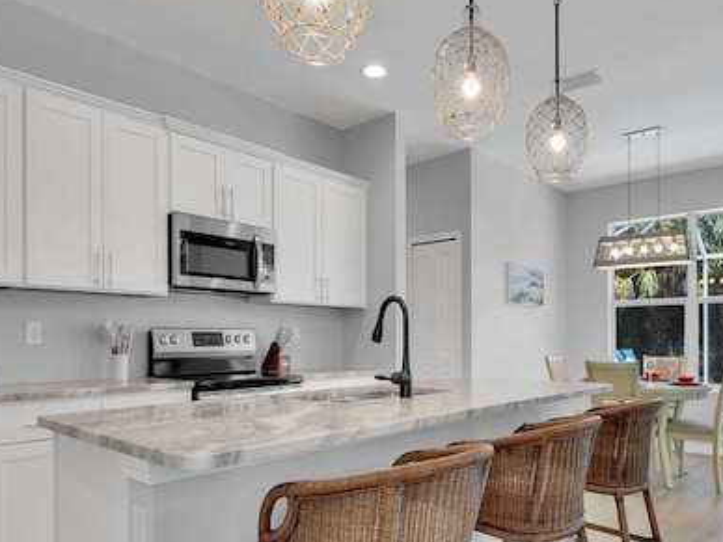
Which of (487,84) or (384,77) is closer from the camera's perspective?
(487,84)

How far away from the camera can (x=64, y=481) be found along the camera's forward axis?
1.64m

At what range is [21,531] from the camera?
2.64 meters

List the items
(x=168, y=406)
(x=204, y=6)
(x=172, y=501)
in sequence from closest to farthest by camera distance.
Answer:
(x=172, y=501) < (x=168, y=406) < (x=204, y=6)

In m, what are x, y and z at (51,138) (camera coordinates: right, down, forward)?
(-1.52, -0.64, 3.21)

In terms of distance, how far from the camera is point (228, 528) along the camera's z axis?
4.78 feet

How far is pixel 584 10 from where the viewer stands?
3.16 m

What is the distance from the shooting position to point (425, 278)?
18.8 ft

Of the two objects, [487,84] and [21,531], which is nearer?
[487,84]

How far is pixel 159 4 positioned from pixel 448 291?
325 centimetres

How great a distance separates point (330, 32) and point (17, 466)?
2.27 meters

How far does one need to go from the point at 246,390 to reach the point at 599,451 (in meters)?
2.04

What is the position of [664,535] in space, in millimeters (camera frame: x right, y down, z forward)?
(1759, 1537, 3041)

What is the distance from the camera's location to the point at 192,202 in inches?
148

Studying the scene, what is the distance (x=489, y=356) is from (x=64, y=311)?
353cm

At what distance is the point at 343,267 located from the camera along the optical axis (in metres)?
4.60

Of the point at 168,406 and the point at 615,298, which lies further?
the point at 615,298

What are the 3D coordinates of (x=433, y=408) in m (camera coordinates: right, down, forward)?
(0.23, 0.43, 1.76)

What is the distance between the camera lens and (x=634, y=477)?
6.81 ft

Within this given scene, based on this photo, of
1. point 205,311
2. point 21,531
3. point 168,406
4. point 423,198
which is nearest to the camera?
point 168,406

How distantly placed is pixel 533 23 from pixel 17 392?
3.18 m

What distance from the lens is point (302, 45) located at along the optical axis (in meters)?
1.84

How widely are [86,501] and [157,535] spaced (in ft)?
1.05
